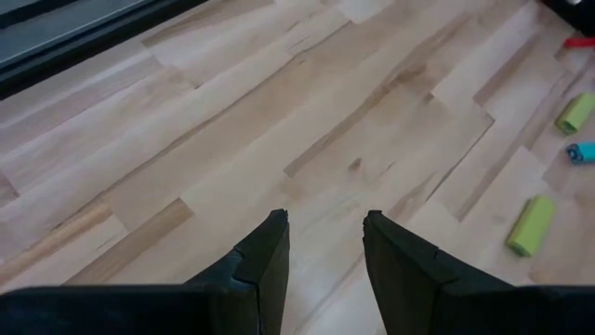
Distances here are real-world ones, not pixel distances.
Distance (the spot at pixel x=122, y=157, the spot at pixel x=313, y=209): 7.7 inches
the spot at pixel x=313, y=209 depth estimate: 12.2 inches
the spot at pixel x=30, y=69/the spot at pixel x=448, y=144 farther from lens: The spot at pixel x=448, y=144
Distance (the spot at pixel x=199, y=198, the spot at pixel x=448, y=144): 11.7 inches
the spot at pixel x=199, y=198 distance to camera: 11.6 inches
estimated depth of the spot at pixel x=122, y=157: 11.6 inches
